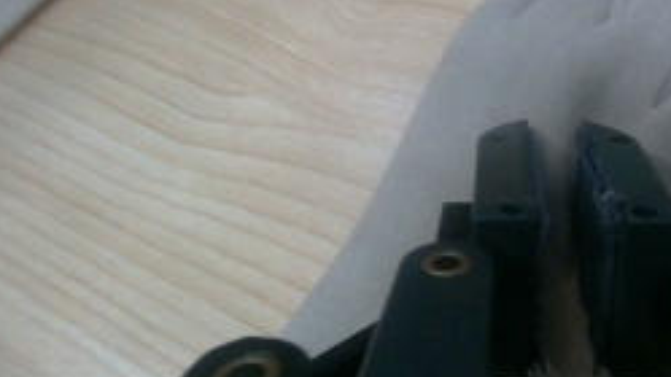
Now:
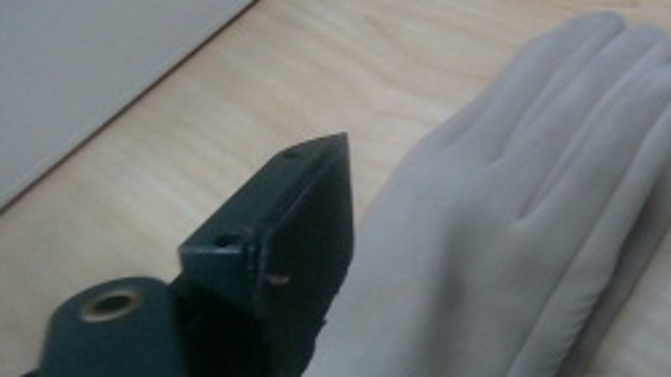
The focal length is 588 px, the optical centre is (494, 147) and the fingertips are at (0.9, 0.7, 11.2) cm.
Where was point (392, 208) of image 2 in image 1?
[456, 112]
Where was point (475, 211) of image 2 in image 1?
[593, 96]
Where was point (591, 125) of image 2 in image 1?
out of view
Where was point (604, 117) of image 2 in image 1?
out of view
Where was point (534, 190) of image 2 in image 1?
out of view
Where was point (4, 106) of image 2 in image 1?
out of view
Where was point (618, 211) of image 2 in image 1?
out of view
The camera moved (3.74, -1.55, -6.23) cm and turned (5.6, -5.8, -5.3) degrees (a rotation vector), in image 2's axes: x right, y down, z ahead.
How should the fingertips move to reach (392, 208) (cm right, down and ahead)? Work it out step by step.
In image 1: (456, 112)
Lens distortion: small
Corrected for the turn = (456, 112) rotated by (-5.6, 5.8, 5.3) degrees = (516, 169)
Shift in x = 516 − 392 = 124 px
Pixels from centre = 516 − 494 = 22 px
Depth = (focal length × move right − pixels from centre × move ahead) ÷ shift = (588 × 3.74 − 22 × (-6.23)) ÷ 124 = (2199.12 − (-137.06)) ÷ 124 = 2336.18 ÷ 124 = 18.8 cm
Right of the camera = (x − centre x) × depth ÷ focal length = (392 − 494) × 18.8 ÷ 588 = -3.3 cm
Down from the camera = (y − centre y) × depth ÷ focal length = (208 − 147) × 18.8 ÷ 588 = 2.0 cm
From the fingertips = (right, down, depth) − fingertips = (-3.3, 2.0, 18.8) − (0.9, 0.7, 11.2) = (-4.2, 1.3, 7.6) cm
Between the fingers? no
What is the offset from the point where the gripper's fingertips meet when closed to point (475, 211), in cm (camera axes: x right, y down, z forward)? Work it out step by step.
In image 1: (593, 96)
Lens distortion: small
Corrected for the turn = (593, 96) rotated by (-5.6, 5.8, 5.3) degrees = (657, 165)
Shift in x = 657 − 475 = 182 px
Pixels from centre = 657 − 494 = 163 px
Depth = (focal length × move right − pixels from centre × move ahead) ÷ shift = (588 × 3.74 − 163 × (-6.23)) ÷ 182 = (2199.12 − (-1015.49)) ÷ 182 = 3214.61 ÷ 182 = 17.7 cm
Right of the camera = (x − centre x) × depth ÷ focal length = (475 − 494) × 17.7 ÷ 588 = -0.6 cm
Down from the camera = (y − centre y) × depth ÷ focal length = (211 − 147) × 17.7 ÷ 588 = 1.9 cm
From the fingertips = (right, down, depth) − fingertips = (-0.6, 1.9, 17.7) − (0.9, 0.7, 11.2) = (-1.5, 1.2, 6.5) cm
Between the fingers? no
